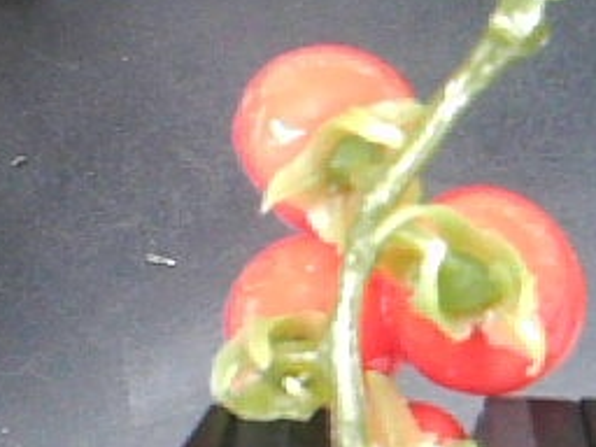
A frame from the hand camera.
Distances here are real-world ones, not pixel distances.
(1) How much distance lies between point (406, 345) and point (257, 229), point to point?
Solution: 43.5 centimeters
(2) Measure point (64, 317) to point (345, 199), straight line.
Solution: 45.3 centimeters
(3) Could you work out the distance between point (331, 403) and point (522, 327)?
Solution: 2.3 centimeters
(4) Which lies at a shorter distance from the camera: point (331, 403) or point (64, 317)?
Solution: point (331, 403)
(5) What distance separates point (345, 199) from the camera?
Solution: 12.7 centimeters
(6) Which is closer to where the photo was taken from, point (257, 229) or point (406, 345)?
Solution: point (406, 345)
